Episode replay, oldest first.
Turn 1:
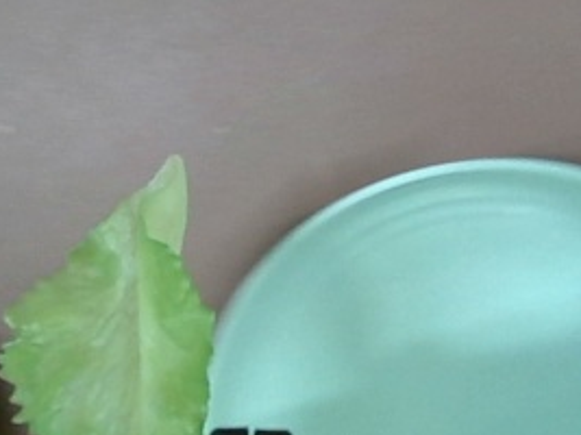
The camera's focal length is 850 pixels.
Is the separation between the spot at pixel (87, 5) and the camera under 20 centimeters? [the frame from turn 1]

No.

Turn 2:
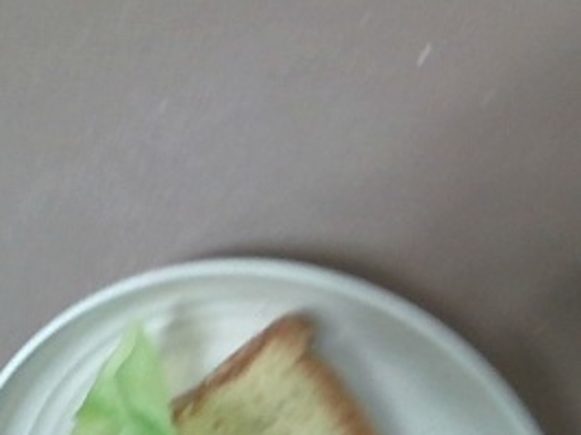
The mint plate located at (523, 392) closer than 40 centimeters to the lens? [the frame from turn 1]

Yes.

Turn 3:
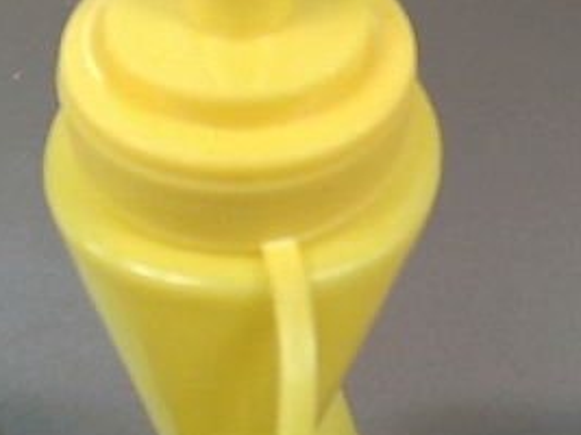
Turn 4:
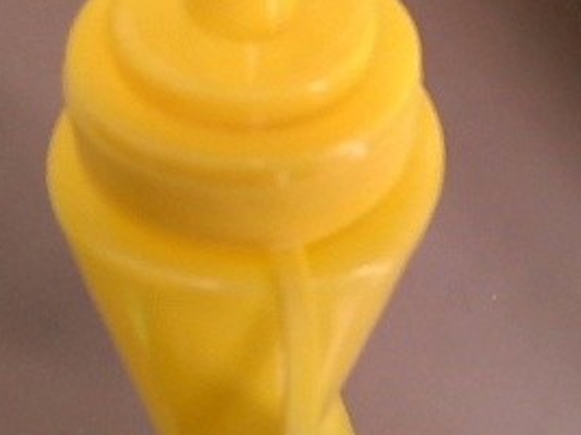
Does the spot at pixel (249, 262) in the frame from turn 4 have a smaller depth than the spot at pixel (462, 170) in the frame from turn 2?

Yes.

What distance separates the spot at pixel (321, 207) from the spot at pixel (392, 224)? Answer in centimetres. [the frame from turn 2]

2.4 centimeters.

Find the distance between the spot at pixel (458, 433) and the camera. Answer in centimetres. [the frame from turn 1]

29.1 centimeters.

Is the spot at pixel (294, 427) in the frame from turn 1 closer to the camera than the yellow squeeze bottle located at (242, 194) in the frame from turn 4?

No.

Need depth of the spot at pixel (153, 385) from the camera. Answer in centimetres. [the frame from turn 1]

16.6 centimeters.

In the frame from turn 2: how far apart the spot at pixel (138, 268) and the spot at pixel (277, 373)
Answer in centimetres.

6.3 centimeters.

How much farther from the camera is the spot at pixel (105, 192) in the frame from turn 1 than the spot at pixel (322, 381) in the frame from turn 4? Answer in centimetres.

20.6 centimeters.

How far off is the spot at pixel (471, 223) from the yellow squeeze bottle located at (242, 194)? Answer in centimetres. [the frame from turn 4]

49.0 centimeters.

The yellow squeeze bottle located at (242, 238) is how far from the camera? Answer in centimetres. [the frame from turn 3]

9.7 centimeters.

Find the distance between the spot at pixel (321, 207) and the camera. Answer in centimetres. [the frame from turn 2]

27.4 centimeters.

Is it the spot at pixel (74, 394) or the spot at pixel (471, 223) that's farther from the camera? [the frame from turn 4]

The spot at pixel (471, 223).

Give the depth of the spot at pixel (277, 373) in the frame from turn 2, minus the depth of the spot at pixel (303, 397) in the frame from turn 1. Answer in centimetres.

-3.9 centimeters.

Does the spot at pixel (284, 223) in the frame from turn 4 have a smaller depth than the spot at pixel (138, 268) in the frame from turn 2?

Yes.

